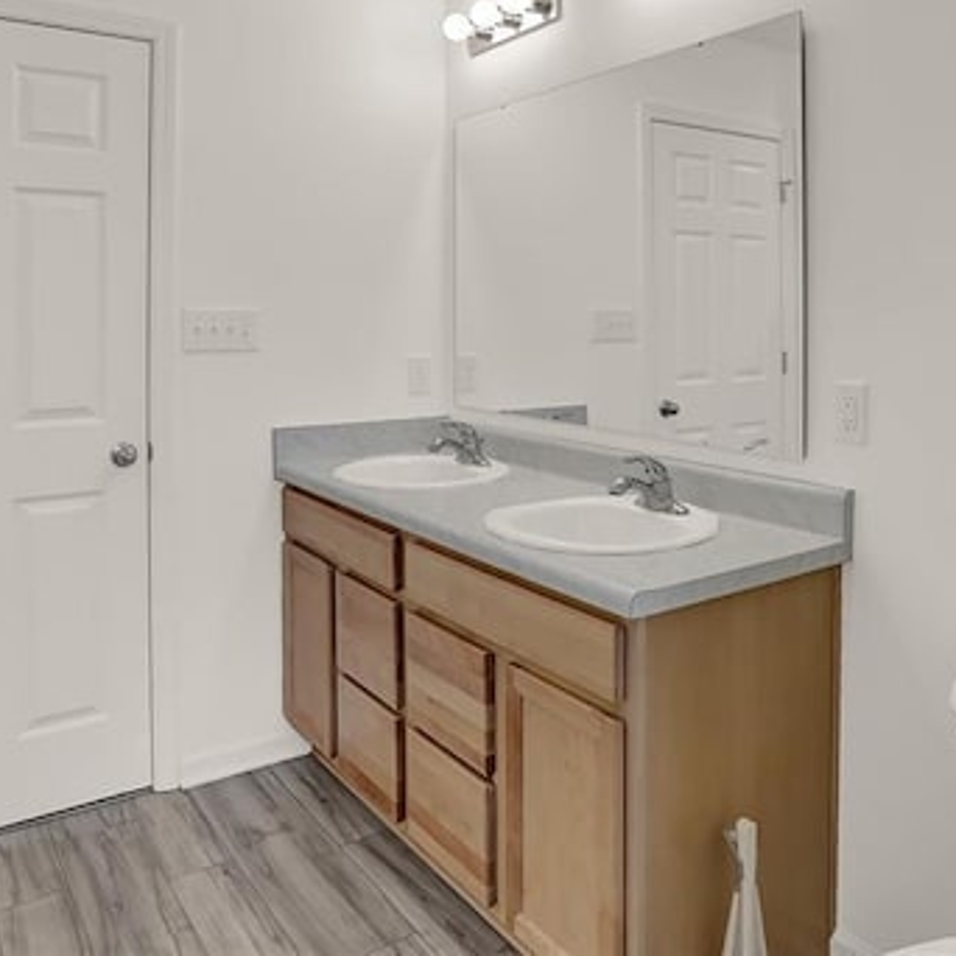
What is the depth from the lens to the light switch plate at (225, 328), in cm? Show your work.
Opposite edges: (181, 329), (259, 329)
Physical span parallel to the image plane ~ 20.8 cm
Span in the image = 259 - 181 = 78 px
Focal length ~ 960 px
Depth = focal length * physical span / span in the image = 960 * 20.8 / 78 = 256.0 cm
